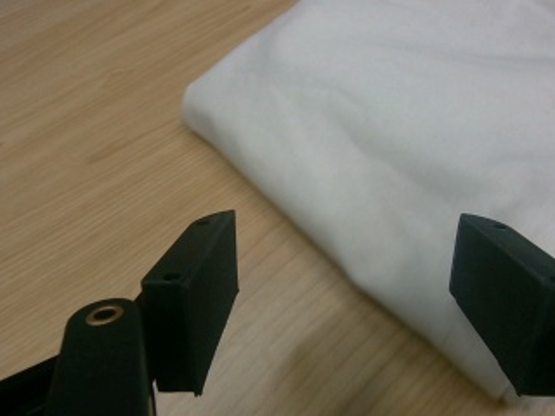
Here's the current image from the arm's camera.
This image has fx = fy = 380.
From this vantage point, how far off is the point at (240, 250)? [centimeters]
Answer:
15.4
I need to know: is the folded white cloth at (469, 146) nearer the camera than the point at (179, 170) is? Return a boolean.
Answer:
true
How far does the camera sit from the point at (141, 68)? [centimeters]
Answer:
24.3
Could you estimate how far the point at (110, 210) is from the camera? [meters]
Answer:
0.180
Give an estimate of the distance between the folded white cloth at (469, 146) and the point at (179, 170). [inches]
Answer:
5.1
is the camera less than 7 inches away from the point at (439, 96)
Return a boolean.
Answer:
true
